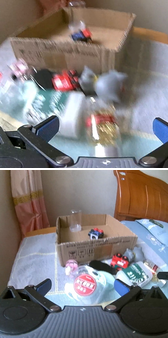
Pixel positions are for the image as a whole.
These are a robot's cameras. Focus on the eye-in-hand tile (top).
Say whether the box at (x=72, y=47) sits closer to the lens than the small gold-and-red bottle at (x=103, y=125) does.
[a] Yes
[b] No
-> b
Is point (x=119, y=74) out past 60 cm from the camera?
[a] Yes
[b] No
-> b
